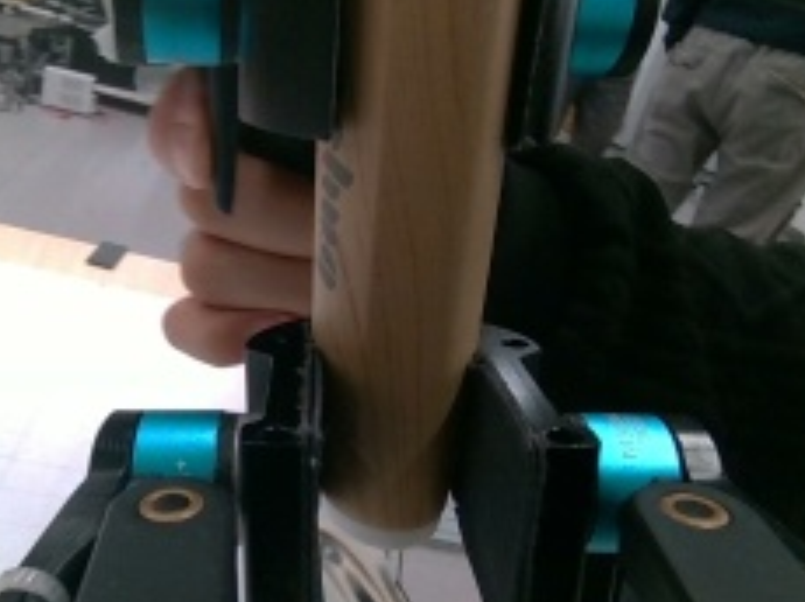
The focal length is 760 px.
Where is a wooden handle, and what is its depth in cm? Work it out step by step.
Pixel: (411, 155)
Opposite edges: (315, 220), (489, 239)
Size in the image = sqrt((489 - 315)^2 + (239 - 220)^2) = 175 px
Actual size ≈ 2.0 cm
Distance from the camera = focal length * actual size / size in the image = 760 * 2.0 / 175 = 8.7 cm
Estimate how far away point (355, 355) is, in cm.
9.2
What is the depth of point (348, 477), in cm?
9.7
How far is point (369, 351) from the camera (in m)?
0.091
